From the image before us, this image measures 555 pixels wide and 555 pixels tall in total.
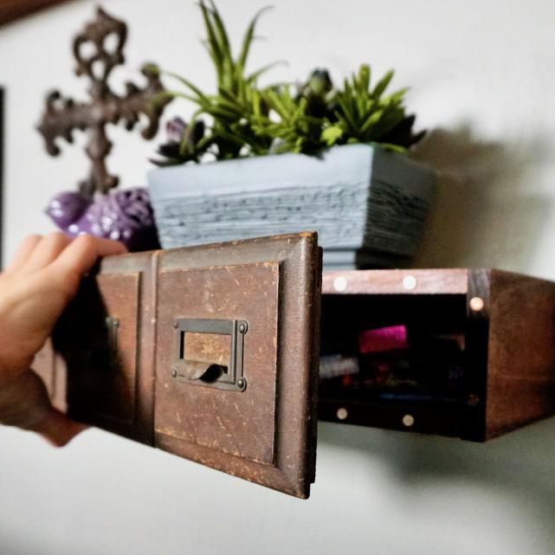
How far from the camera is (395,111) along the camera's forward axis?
2.19 ft

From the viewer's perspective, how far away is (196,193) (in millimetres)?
705

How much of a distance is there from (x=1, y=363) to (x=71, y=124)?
65 centimetres

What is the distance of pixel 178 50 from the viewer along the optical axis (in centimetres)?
107

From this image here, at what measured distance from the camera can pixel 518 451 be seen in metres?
0.72

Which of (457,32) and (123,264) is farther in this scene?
(457,32)

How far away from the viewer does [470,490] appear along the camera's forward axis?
0.75 m

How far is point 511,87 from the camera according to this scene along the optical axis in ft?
2.46

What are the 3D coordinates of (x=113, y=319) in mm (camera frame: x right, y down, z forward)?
(-174, 44, 670)

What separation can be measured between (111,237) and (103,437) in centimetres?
49

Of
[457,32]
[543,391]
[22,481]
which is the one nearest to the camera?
[543,391]

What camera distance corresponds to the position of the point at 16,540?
130cm

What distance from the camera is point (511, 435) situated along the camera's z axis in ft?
2.37

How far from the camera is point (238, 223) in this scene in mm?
688

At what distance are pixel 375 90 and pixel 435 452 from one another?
442 millimetres

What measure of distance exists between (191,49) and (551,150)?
0.62 meters

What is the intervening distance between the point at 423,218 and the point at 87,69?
29.7 inches

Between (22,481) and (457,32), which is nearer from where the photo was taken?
(457,32)

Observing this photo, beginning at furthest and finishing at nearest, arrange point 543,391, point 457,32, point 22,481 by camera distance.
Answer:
point 22,481 > point 457,32 > point 543,391

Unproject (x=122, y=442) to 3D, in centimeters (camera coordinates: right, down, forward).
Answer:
(-28, 30, 112)

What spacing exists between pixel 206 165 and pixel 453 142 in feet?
1.04

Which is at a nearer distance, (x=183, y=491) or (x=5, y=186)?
(x=183, y=491)

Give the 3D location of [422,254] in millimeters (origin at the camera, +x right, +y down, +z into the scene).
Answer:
(185, -30, 800)
